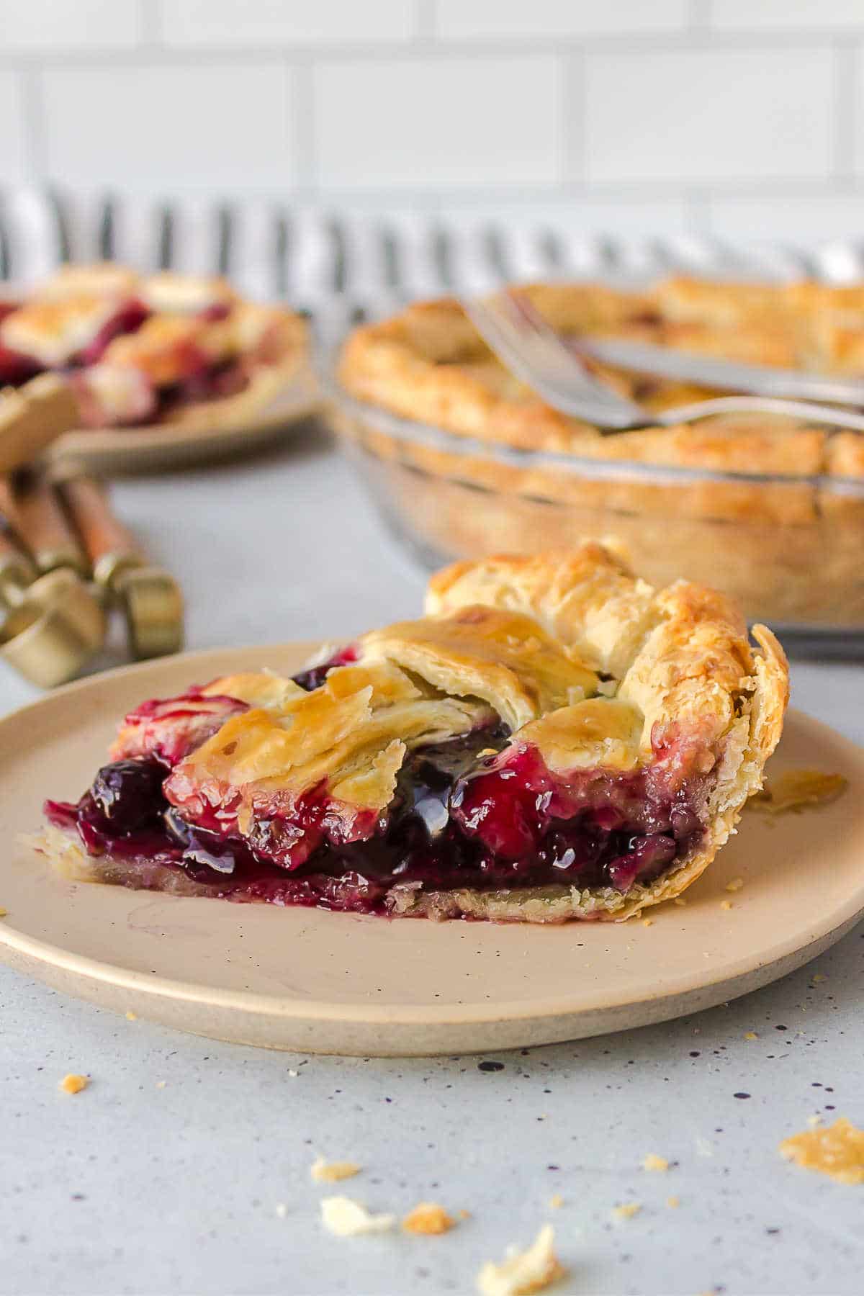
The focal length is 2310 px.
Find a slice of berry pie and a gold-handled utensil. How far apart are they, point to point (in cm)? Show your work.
Slice of berry pie: pixel (456, 757), depth ≈ 37.3 cm
Gold-handled utensil: pixel (126, 572), depth ≈ 48.2 cm
Difference across the image ≈ 7.6 cm
Depth difference = 48.2 − 37.3 = 10.9 cm
Distance = √(difference across the image² + depth difference²) = √(7.6² + 10.9²) = 13.3 cm
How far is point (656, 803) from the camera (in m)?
0.361
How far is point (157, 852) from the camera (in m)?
0.365
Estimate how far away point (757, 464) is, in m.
0.460
